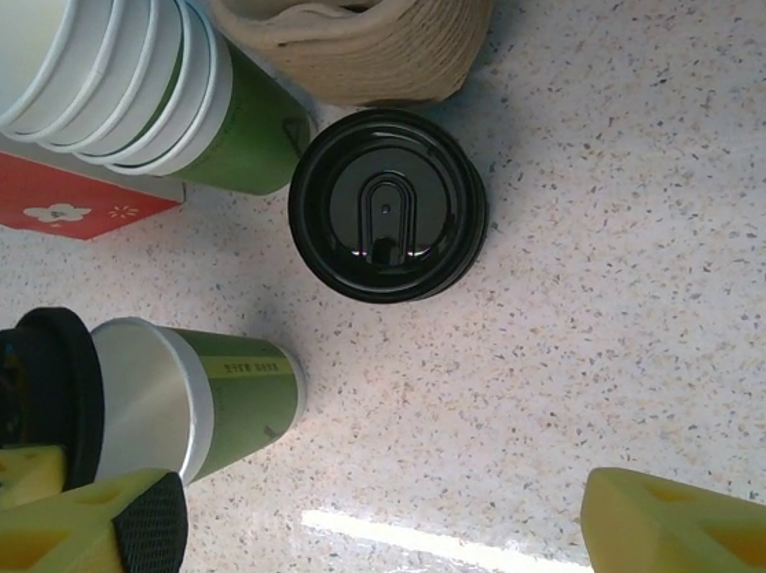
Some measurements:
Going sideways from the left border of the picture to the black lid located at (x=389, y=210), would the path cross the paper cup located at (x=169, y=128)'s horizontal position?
yes
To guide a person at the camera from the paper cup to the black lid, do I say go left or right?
right
